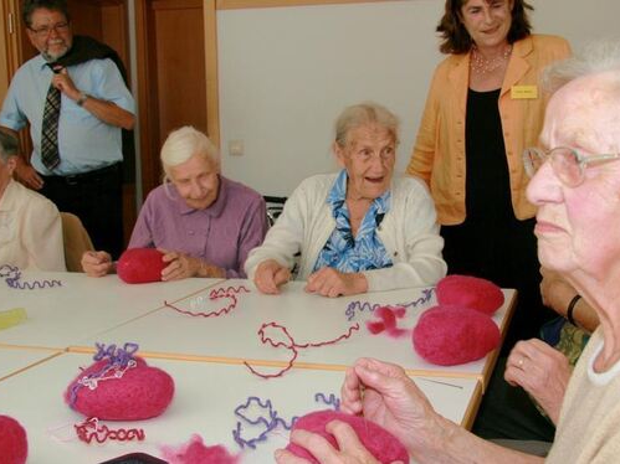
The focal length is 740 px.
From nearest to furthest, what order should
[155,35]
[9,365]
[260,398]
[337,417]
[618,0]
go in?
1. [337,417]
2. [260,398]
3. [9,365]
4. [618,0]
5. [155,35]

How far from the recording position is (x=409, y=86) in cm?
447

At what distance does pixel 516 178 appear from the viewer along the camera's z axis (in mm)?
2621

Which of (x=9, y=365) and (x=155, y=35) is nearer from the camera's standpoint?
(x=9, y=365)

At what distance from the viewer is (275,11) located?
471 cm

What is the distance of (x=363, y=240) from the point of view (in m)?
2.58

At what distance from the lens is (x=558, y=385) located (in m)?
1.42

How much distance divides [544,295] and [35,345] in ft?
4.28

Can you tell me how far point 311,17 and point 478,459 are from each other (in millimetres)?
3861

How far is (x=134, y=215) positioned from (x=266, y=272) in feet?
11.8

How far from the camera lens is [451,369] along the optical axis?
5.07ft

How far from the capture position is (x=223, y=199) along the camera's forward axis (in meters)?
2.96

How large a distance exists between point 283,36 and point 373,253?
2.55 m

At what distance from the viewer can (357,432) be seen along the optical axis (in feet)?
3.30

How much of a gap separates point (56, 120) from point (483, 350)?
3131 millimetres

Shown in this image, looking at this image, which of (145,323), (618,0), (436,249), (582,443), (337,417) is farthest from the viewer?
(618,0)

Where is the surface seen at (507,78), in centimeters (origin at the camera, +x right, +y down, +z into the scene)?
(70, -54, 259)

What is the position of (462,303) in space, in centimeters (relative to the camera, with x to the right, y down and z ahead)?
(40, 19, 192)

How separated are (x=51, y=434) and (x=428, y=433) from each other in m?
0.62

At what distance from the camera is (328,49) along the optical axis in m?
4.62

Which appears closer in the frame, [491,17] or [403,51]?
[491,17]

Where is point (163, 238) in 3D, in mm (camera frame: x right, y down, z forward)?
(-588, 27, 3007)

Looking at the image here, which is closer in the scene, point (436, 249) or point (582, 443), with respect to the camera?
point (582, 443)
